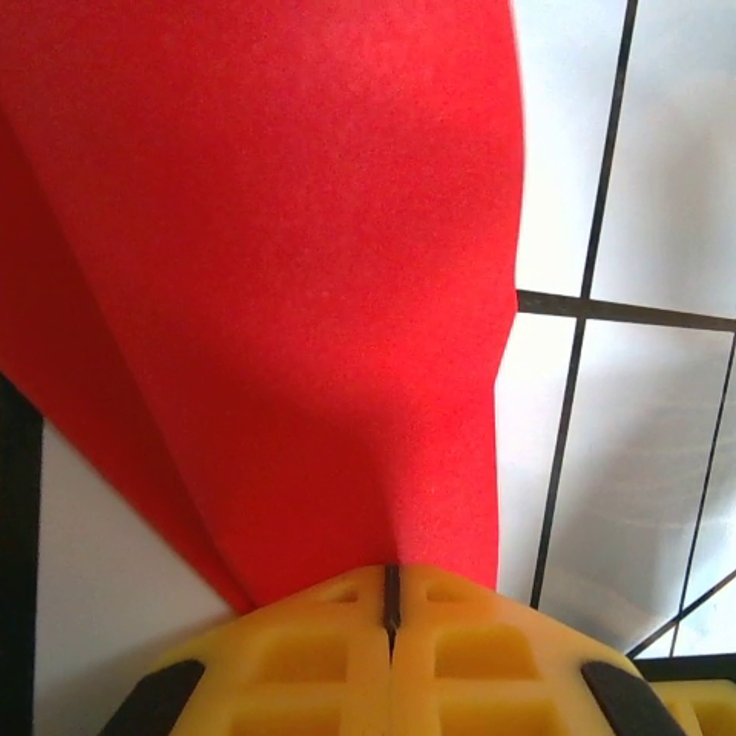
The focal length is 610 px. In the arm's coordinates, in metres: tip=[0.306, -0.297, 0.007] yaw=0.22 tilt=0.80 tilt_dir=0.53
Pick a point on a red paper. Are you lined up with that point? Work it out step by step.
Red paper: pixel (249, 276)
Spot straight below the gripper: (381, 586)
Offset right in the picture ≈ -0.022 m
Offset up in the picture ≈ 0.050 m
Picture right, in the arm's axes = (cos(yaw), sin(yaw)) = (cos(0.22), sin(0.22)) = (0.976, 0.218)
Picture up, in the arm's axes = (-sin(yaw), cos(yaw)) = (-0.218, 0.976)
Move = offset right × picture right + offset up × picture up = -0.022 × (0.976, 0.218) + 0.050 × (-0.218, 0.976) = (-0.032, 0.044) m
New position = tip + move = (0.306, -0.297) + (-0.032, 0.044) = (0.274, -0.253) m
Length of the move = √((-0.032)² + 0.044²) = 0.054 m
Lined up (within 0.02 m)? 0.054 ≥ 0.02, so no
